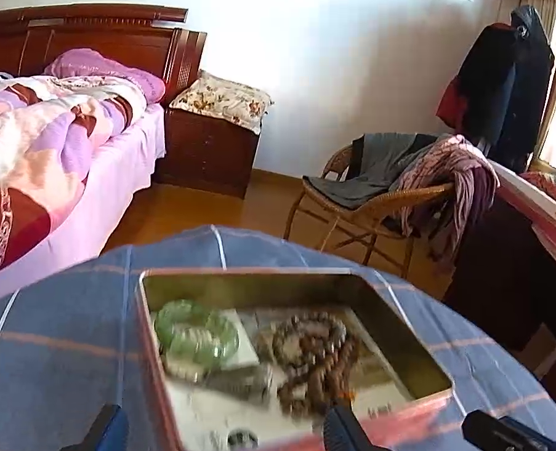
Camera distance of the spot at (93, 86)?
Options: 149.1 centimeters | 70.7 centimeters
149.1 centimeters
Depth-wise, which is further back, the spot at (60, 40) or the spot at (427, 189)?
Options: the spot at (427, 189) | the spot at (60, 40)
the spot at (60, 40)
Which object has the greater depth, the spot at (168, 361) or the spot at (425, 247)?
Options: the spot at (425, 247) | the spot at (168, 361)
the spot at (425, 247)
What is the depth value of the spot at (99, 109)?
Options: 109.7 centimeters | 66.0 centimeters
109.7 centimeters
